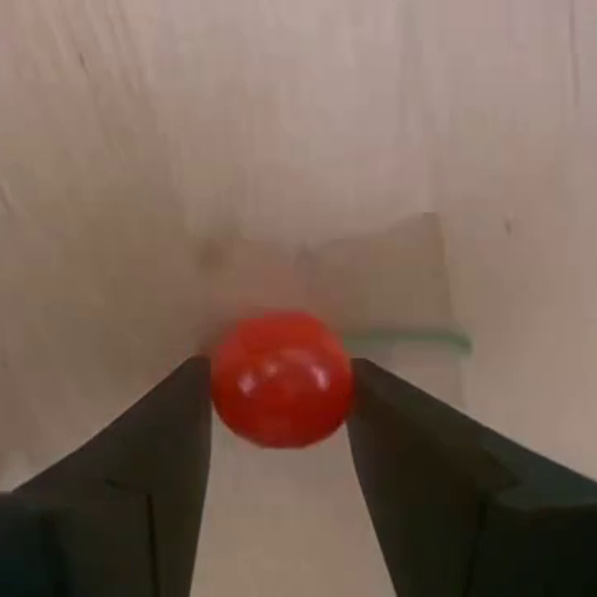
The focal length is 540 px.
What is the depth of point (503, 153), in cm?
10.3
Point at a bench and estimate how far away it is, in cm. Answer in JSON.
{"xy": [536, 166], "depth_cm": 10.4}
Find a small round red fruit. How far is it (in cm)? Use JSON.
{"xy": [282, 380], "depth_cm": 9.4}
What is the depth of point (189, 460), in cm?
7.7
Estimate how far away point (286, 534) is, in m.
0.124
